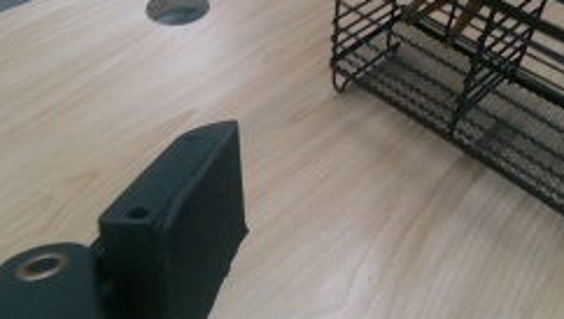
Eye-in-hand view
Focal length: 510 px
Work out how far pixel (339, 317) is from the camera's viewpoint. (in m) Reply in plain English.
It's 0.252m away.

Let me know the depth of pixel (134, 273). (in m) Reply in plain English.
About 0.071m from the camera.

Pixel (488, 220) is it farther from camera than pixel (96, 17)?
Nope

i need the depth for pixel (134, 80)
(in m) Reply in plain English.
Roughly 0.364m.

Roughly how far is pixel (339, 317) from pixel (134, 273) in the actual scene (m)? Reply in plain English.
Approximately 0.197m.

